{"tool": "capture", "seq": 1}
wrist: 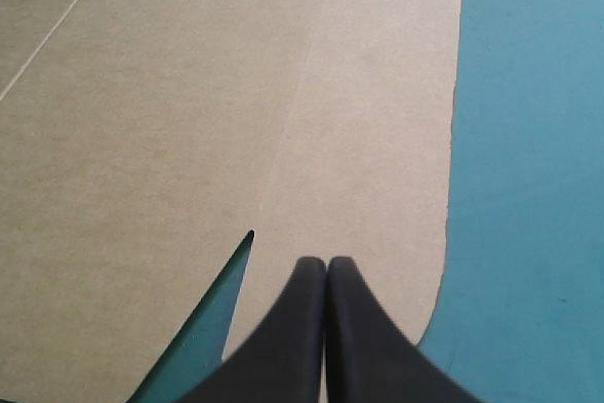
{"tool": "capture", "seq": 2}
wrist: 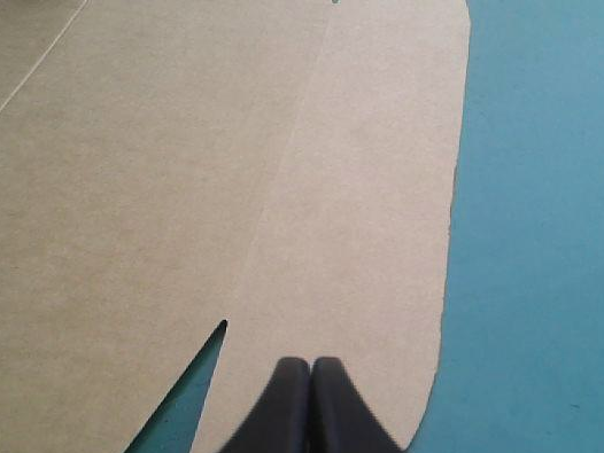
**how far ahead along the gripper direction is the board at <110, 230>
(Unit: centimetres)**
17.2 cm.

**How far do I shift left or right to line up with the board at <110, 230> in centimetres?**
Left by 10.0 cm.

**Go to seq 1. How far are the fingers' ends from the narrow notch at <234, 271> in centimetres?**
13.7 cm.

